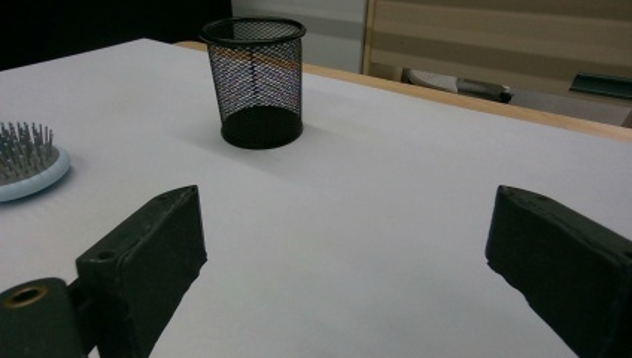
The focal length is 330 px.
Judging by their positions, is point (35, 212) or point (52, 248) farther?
point (35, 212)

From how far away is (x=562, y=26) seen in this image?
1080 millimetres

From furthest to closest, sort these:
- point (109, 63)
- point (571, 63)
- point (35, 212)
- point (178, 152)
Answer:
point (571, 63) → point (109, 63) → point (178, 152) → point (35, 212)

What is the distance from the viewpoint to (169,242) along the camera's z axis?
0.075m

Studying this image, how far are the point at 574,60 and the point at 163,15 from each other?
1599 mm

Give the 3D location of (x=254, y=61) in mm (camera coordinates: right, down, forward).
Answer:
(-48, -92, 254)

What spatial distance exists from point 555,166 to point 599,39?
3.722ft

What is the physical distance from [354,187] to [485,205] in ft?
0.321

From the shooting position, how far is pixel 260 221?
0.226 m

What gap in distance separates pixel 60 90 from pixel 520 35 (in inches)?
53.61

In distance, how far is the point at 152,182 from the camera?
0.855 feet

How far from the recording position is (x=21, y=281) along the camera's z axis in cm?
18.4

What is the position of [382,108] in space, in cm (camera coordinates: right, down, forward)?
(7.9, -8.3, 38.1)

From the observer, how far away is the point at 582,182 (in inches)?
10.32

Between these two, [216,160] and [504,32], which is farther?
[504,32]

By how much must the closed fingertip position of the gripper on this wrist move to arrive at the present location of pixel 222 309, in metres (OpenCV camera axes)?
(-0.058, 0.063, 0.059)

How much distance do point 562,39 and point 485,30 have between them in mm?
248

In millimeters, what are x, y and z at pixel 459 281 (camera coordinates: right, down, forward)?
(83, 59, 186)

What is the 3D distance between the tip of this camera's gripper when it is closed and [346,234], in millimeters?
108

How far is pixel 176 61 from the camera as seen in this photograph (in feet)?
1.697

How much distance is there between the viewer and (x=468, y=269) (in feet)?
0.631

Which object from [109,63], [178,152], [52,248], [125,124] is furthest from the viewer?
[109,63]

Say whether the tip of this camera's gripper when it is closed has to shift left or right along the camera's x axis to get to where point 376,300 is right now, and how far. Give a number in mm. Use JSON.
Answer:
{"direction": "right", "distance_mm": 24}

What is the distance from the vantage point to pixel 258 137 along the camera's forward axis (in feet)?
0.971

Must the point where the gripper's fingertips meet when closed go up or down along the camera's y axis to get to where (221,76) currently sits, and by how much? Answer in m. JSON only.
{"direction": "up", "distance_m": 0.092}

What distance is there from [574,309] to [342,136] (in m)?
0.265

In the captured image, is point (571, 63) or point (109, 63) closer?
point (109, 63)
